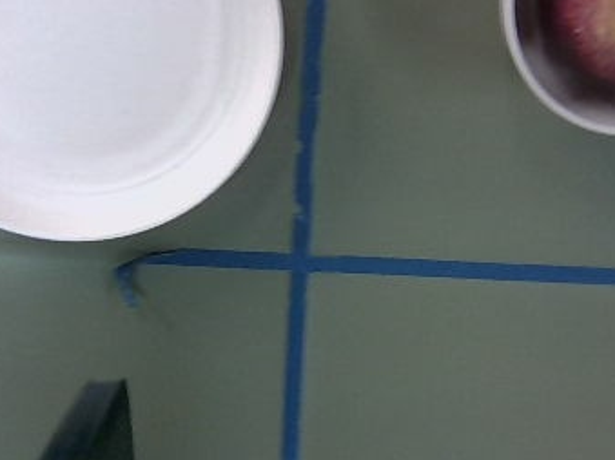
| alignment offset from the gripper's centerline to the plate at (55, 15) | 14.2 centimeters to the left; 7.3 centimeters up |
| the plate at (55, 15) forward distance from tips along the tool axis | 25.5 centimeters |
